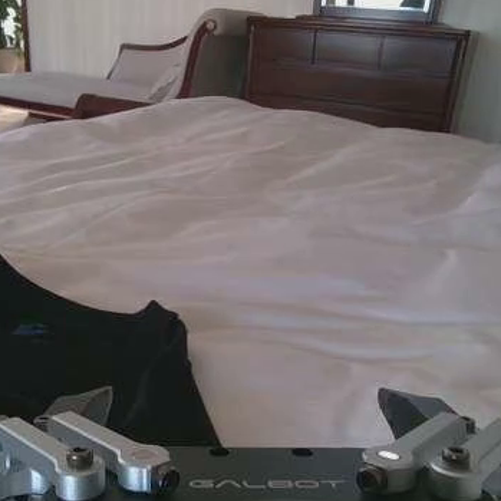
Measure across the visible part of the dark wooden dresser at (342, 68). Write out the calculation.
Real span: about 110.5 cm
Opposite edges: (249, 60), (459, 80)
Apparent span = sqrt((459 - 249)^2 + (80 - 60)^2) = 211 px
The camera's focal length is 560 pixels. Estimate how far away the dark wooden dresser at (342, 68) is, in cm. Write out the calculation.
Distance from the camera = focal length * real span / apparent span = 560 * 110.5 / 211 = 293.3 cm
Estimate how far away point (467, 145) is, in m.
1.318
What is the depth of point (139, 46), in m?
3.844
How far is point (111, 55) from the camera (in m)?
4.047
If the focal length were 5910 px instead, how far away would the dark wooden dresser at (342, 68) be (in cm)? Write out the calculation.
Distance from the camera = focal length * real span / apparent span = 5910 * 110.5 / 211 = 3095.0 cm
